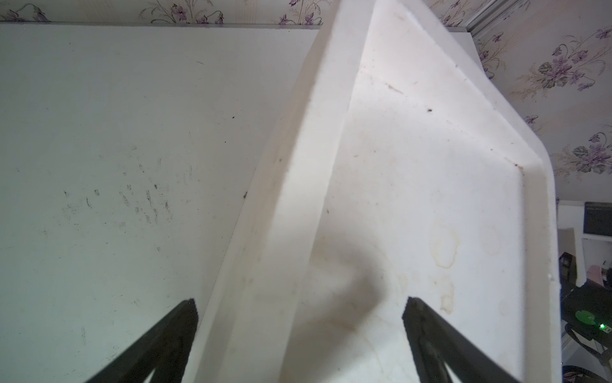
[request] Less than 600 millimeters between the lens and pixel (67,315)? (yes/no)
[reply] yes
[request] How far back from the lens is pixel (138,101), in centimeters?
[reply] About 30.3 centimeters.
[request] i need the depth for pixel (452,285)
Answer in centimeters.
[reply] It's 13.3 centimeters away.
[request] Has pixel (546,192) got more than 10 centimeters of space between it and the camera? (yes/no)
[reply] yes
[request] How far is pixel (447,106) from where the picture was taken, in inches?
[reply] Somewhere near 5.5 inches.
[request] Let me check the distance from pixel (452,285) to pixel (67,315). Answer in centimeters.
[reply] Close to 38.6 centimeters.
